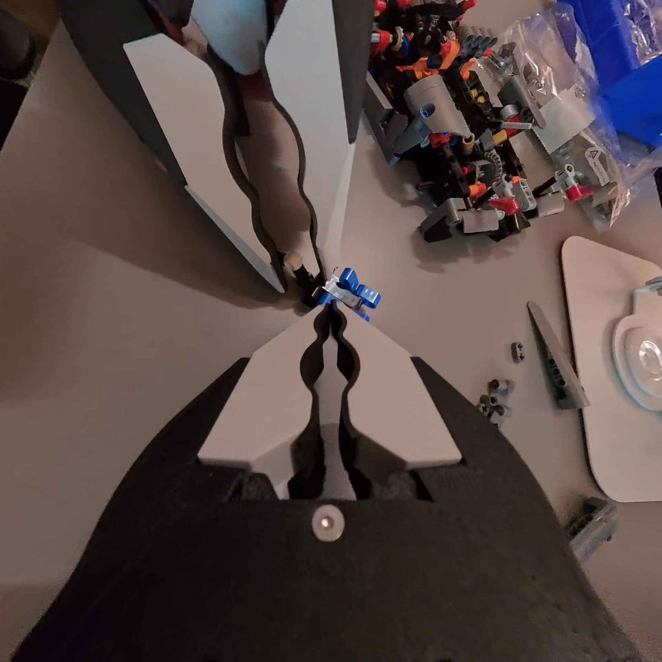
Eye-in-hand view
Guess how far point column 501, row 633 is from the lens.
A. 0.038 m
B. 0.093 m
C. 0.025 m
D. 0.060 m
A. 0.038 m
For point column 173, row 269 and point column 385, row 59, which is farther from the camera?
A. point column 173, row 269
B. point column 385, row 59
B. point column 385, row 59
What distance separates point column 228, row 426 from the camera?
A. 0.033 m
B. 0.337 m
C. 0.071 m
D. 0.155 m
C. 0.071 m
